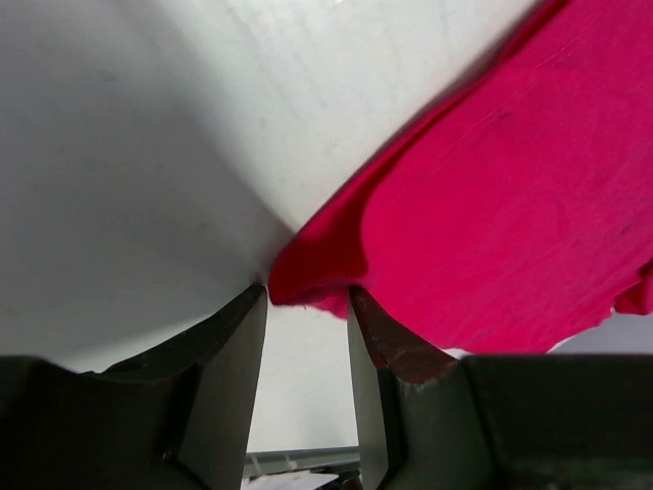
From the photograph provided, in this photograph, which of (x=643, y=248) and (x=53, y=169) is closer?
(x=53, y=169)

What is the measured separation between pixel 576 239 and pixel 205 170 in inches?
10.87

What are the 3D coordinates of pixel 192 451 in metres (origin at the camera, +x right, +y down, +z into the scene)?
(-0.022, 0.036, 0.070)

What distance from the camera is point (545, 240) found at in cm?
24.8

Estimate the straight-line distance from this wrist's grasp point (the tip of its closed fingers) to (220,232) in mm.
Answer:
44

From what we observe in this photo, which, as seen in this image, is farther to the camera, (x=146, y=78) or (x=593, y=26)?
(x=593, y=26)

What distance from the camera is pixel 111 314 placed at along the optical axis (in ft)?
0.406

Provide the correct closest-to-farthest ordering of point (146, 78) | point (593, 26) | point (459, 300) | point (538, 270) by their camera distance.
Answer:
point (146, 78) → point (593, 26) → point (459, 300) → point (538, 270)

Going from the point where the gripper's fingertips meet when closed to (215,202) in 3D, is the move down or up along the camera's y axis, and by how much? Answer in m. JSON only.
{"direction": "up", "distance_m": 0.029}

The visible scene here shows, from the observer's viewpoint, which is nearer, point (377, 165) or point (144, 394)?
point (144, 394)

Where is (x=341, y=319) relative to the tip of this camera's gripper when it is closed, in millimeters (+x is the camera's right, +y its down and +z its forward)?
(17, 19, 53)

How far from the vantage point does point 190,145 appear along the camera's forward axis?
0.305ft

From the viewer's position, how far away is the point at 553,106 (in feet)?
0.470

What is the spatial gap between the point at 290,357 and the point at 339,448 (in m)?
0.330

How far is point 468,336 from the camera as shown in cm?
33.2

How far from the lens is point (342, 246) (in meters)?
0.141

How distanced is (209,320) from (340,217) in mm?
55

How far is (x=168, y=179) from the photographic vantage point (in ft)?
0.319

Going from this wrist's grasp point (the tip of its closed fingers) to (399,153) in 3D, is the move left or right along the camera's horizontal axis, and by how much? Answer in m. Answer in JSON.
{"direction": "right", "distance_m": 0.031}

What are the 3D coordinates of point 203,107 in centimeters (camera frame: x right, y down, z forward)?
(-2.5, -3.1, 8.8)

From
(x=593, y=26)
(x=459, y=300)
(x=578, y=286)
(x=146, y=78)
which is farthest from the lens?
(x=578, y=286)

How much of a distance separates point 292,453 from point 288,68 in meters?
0.385

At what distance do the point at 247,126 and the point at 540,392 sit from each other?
0.274 feet

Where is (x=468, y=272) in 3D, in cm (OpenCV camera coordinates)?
(8.6, 1.3, 22.8)

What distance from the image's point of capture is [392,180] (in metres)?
0.132

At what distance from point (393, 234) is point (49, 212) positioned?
0.113 meters

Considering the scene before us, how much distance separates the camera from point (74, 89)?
2.91 inches
